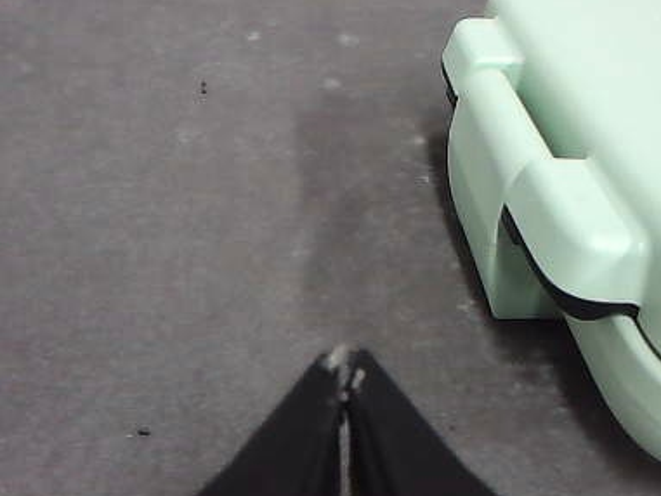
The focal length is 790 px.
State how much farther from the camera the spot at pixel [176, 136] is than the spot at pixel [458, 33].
Along the viewing axis, the spot at pixel [176, 136] lies beyond the spot at pixel [458, 33] by 2.1 inches.
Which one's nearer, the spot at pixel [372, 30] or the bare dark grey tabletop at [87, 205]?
Between the spot at pixel [372, 30] and the bare dark grey tabletop at [87, 205], the one more in the foreground is the bare dark grey tabletop at [87, 205].
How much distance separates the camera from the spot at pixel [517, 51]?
From the viewpoint of this photo, the spot at pixel [517, 51] is 12.6 inches away.
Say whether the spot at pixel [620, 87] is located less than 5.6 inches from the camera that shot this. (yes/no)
no
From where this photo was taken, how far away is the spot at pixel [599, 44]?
From where the picture was taken, the spot at pixel [599, 44] is about 12.2 inches away.
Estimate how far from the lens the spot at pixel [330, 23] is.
From the viewpoint of this photo, the spot at pixel [330, 23] is 21.0 inches away.
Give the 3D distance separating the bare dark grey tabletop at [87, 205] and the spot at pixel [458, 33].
As the crow flies, the bare dark grey tabletop at [87, 205] to the spot at pixel [458, 33] is 7.1 inches.
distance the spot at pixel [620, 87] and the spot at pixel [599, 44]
The segment joining the spot at pixel [620, 87] and the spot at pixel [599, 44] has a length of 1.6 inches.
